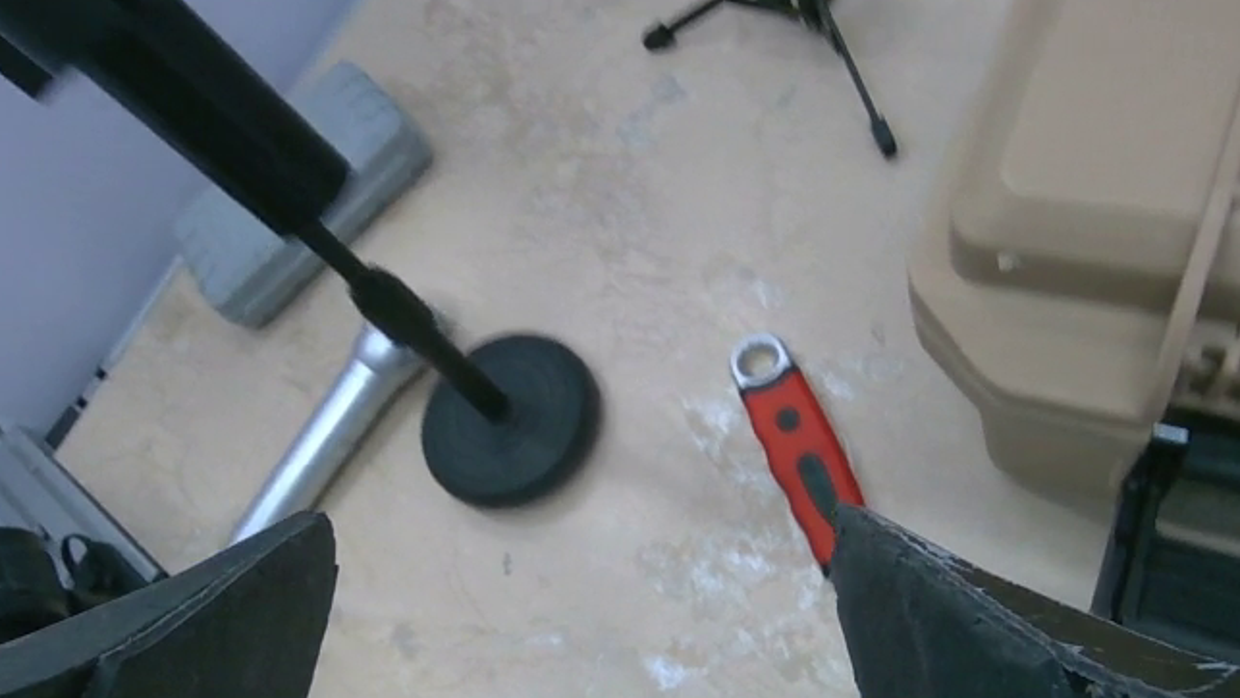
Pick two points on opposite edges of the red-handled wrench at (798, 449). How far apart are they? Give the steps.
Real size ≈ 3.5 cm
Opposite edges: (769, 464), (833, 432)
Apparent size = √((833 − 769)² + (464 − 432)²) = 72 px
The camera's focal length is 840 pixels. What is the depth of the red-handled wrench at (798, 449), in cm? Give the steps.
Distance from the camera = focal length × real size / apparent size = 840 × 3.5 / 72 = 40.8 cm
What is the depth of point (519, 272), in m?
0.55
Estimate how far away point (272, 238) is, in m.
0.60
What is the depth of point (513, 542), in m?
0.48
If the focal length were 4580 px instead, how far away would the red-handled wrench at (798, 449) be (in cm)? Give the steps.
Distance from the camera = focal length × real size / apparent size = 4580 × 3.5 / 72 = 222.6 cm
